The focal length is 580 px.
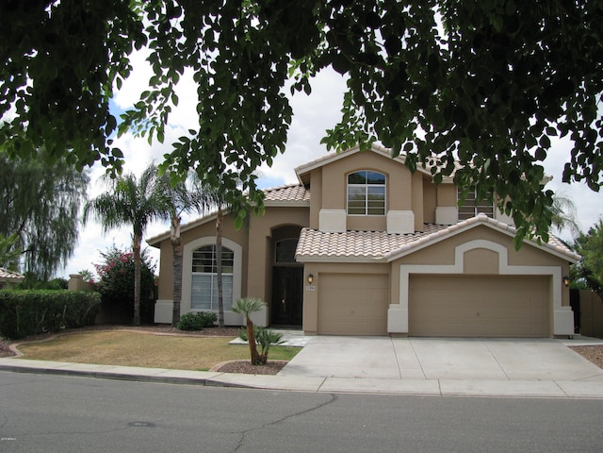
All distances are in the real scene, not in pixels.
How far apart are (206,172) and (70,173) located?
2776 cm

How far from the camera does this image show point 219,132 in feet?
19.1

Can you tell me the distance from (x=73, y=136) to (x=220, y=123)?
1380 mm

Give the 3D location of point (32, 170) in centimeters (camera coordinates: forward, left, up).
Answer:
(2959, 1377, 287)

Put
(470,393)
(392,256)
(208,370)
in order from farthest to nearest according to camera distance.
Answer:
1. (392,256)
2. (208,370)
3. (470,393)

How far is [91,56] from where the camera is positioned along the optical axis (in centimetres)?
418

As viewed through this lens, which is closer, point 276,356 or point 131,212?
point 276,356

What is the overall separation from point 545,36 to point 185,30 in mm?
3189

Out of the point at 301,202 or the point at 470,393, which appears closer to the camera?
the point at 470,393

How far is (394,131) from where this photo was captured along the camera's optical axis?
4793mm

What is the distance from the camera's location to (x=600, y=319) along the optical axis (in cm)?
2075

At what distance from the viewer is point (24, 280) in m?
27.8

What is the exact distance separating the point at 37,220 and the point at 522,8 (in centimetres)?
3009

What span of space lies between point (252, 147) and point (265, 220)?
1650 cm

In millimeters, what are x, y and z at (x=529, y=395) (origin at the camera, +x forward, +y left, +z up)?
(11375, -4478, -3329)

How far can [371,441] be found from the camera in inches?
296

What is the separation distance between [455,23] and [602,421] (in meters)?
6.57

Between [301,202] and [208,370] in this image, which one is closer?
[208,370]

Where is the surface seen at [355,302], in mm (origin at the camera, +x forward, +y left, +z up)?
(19688, -1846, -2584)

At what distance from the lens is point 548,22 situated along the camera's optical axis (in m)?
4.98

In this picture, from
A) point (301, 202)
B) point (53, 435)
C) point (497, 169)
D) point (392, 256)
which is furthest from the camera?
point (301, 202)

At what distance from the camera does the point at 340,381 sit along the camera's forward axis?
1279 centimetres

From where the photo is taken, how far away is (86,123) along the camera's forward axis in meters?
4.68
